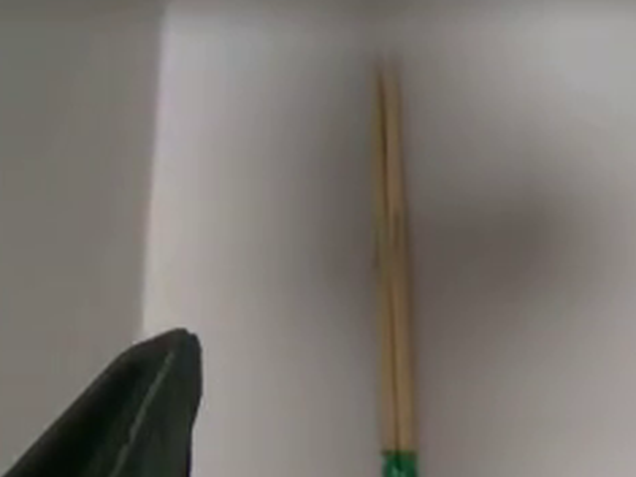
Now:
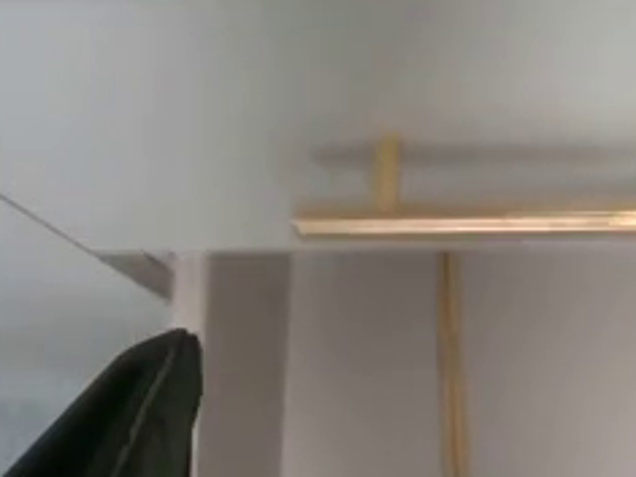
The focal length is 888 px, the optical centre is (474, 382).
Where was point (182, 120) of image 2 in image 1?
out of view
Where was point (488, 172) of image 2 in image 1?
out of view
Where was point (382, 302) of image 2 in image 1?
[287, 174]
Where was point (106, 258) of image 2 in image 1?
out of view
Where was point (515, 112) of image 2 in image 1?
out of view
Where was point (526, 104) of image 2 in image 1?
out of view
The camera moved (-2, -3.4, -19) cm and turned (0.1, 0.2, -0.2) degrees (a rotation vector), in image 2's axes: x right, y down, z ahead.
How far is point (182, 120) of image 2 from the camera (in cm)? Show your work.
In image 1: out of view, so can't triangulate
Estimated depth: about 24.2 cm
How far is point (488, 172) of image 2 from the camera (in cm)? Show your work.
In image 1: out of view, so can't triangulate
Estimated depth: about 27.5 cm
